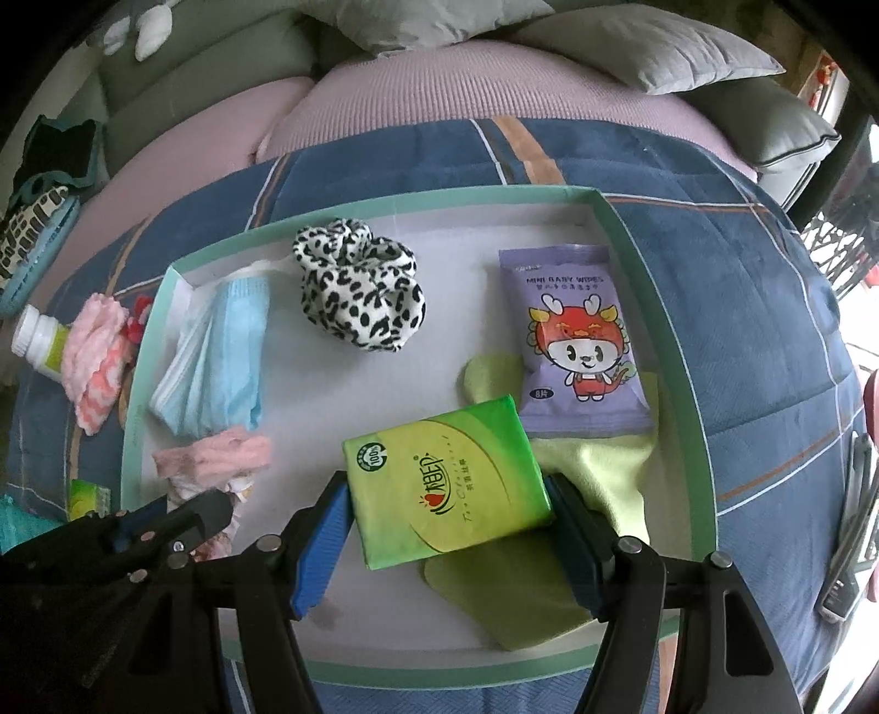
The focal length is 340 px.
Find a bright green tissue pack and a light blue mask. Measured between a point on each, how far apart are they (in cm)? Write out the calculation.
Bright green tissue pack: at (456, 479), depth ~ 10.2 cm
Light blue mask: at (209, 390), depth ~ 13.6 cm
Difference across the image ~ 12.2 cm
Depth difference = 13.6 - 10.2 = 3.4 cm
Straight-line distance = sqrt(difference across the image**2 + depth difference**2) = sqrt(12.2**2 + 3.4**2) = 12.7 cm
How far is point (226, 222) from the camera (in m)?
0.22
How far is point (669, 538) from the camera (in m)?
0.12
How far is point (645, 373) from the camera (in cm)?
13.6
